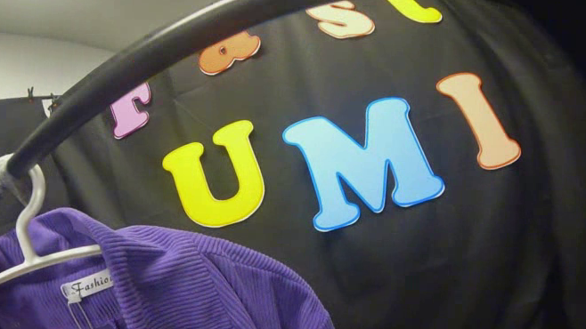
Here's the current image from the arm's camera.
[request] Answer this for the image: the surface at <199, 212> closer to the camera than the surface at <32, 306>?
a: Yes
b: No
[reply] b
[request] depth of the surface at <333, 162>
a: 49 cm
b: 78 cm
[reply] b
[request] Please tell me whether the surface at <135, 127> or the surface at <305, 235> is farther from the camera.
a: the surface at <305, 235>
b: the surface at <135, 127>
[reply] b
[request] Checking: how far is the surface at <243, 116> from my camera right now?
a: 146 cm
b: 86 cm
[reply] b
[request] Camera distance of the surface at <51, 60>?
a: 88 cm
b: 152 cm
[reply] b
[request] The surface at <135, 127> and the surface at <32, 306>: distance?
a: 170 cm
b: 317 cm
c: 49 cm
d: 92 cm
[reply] d
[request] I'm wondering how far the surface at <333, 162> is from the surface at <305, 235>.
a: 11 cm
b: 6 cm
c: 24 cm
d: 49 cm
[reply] c
